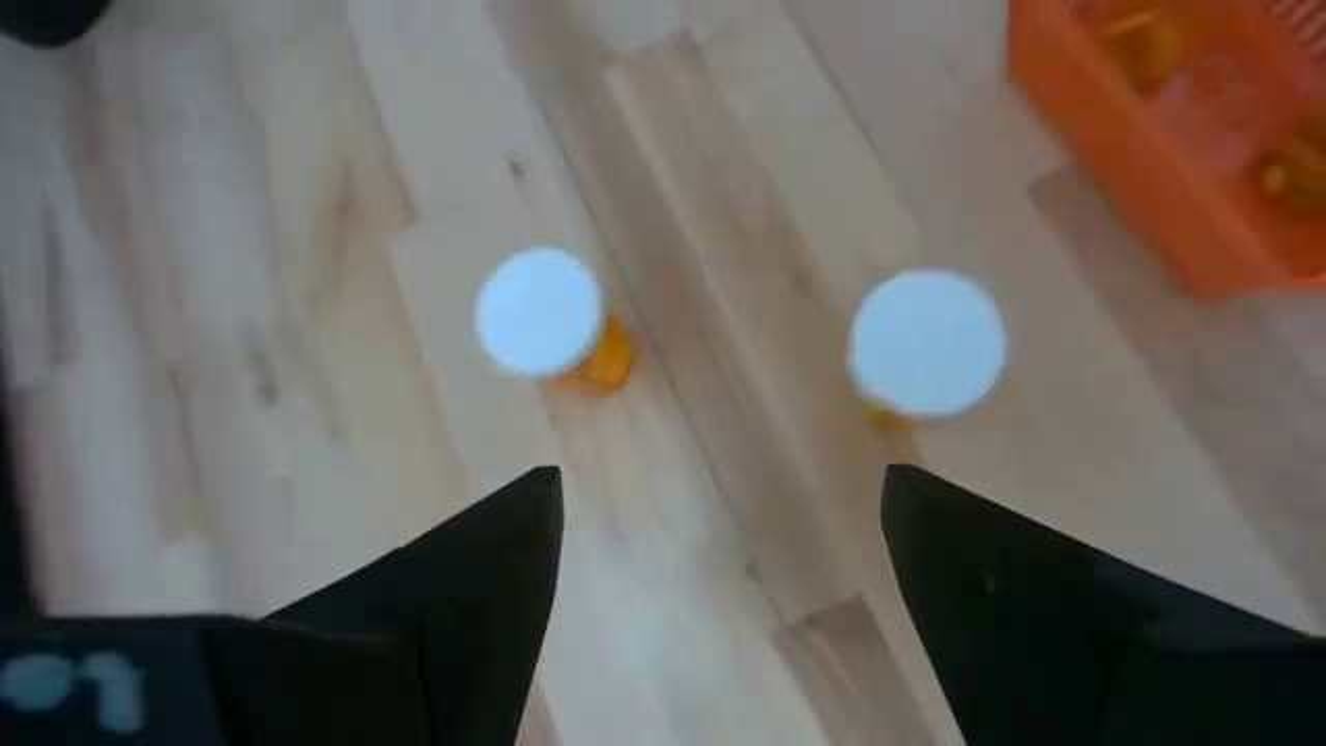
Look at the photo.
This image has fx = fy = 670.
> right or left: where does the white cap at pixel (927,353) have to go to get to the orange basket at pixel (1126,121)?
Right
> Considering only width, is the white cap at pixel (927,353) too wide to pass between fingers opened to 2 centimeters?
Yes
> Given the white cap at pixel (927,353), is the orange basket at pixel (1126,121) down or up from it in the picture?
Up
